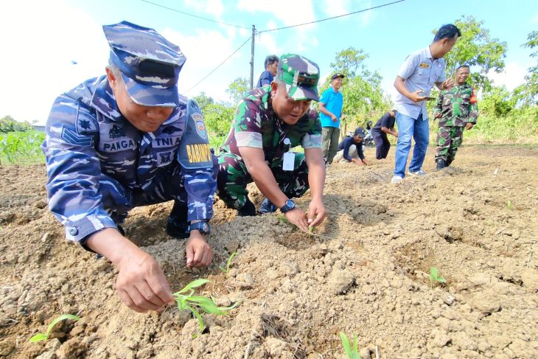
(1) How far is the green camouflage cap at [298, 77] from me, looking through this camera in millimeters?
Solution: About 1311 mm
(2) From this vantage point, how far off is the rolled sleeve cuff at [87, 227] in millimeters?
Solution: About 885 mm
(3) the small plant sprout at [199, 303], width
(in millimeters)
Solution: About 128 mm
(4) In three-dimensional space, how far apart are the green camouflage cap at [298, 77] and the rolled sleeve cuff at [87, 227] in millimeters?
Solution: About 879 mm
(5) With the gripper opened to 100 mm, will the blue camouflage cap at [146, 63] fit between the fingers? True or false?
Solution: False
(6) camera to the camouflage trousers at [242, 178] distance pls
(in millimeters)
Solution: About 1670 mm
